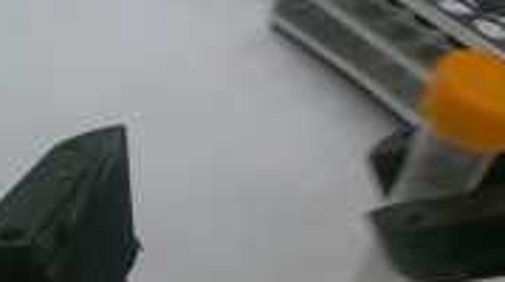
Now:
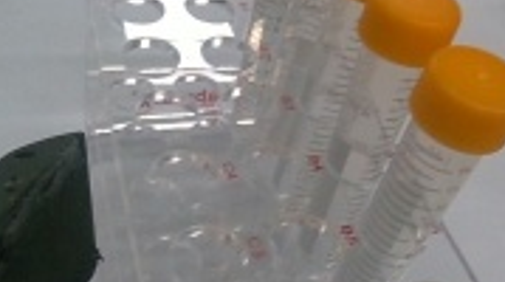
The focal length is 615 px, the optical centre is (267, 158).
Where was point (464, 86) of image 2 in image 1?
moved
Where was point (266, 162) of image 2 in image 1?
out of view
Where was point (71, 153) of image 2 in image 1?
on the gripper
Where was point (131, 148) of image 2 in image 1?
out of view
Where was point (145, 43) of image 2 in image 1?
out of view
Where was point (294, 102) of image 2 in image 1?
out of view
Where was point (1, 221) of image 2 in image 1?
on the gripper
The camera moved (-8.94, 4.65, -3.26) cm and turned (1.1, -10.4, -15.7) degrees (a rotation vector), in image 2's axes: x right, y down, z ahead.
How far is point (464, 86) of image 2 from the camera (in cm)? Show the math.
Match in image 1: it moved, so can't triangulate
Estimated depth ≈ 11.5 cm
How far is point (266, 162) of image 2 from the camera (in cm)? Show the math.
Match in image 1: out of view, so can't triangulate
Estimated depth ≈ 16.4 cm
